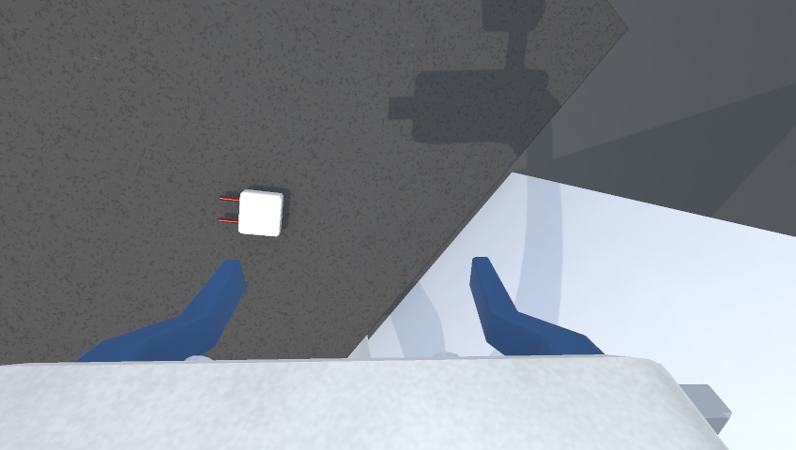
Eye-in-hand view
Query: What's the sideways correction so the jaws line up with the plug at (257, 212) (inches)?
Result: It comes to 4.1 inches left.
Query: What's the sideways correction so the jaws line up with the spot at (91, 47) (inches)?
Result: It comes to 8.5 inches left.
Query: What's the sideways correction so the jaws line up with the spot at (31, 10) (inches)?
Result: It comes to 9.8 inches left.
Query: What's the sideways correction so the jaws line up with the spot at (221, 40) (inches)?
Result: It comes to 4.9 inches left.
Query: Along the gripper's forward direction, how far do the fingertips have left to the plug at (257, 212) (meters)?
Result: The plug at (257, 212) is 0.197 meters ahead.
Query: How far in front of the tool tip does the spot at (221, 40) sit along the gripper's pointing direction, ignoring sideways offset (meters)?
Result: 0.247 meters ahead.
